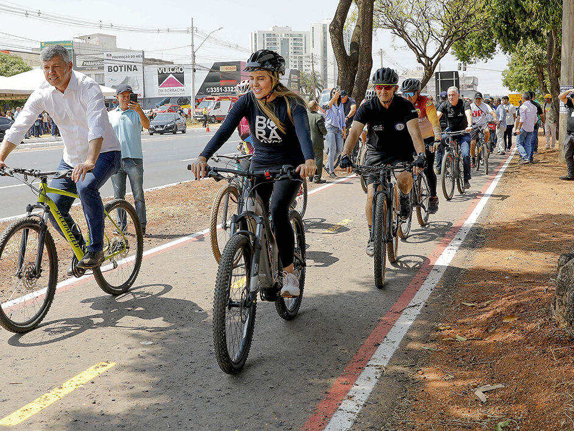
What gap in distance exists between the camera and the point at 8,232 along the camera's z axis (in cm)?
479

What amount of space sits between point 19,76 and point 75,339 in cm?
3470

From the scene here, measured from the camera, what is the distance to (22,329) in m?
5.00

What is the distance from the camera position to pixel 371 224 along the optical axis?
6788mm

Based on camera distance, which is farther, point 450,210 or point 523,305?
point 450,210

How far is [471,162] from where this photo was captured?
16.4 m

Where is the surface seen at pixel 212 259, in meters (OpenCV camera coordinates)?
(-0.85, 0.50, 7.52)

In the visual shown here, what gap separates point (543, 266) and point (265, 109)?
3712mm

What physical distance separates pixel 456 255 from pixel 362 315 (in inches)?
98.1

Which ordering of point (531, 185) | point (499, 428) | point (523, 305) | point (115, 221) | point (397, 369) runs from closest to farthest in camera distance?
point (499, 428)
point (397, 369)
point (523, 305)
point (115, 221)
point (531, 185)

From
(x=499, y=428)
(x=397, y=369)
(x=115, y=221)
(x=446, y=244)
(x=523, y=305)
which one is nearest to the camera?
(x=499, y=428)

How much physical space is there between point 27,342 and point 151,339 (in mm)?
911

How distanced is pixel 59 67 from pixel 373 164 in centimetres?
363

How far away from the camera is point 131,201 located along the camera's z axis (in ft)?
38.8

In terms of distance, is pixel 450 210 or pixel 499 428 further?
pixel 450 210

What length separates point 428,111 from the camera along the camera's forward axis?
30.0 ft

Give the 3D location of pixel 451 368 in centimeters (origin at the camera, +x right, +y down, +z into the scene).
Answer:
(106, 98, 422)

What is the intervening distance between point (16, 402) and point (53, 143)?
99.7 ft

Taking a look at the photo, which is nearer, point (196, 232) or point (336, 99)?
point (196, 232)

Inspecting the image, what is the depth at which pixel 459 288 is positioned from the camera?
19.9 ft

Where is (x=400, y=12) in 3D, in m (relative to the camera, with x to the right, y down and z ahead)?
(5.54, -9.90, 31.95)

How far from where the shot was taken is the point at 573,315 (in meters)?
4.25

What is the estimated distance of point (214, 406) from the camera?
3.77 metres
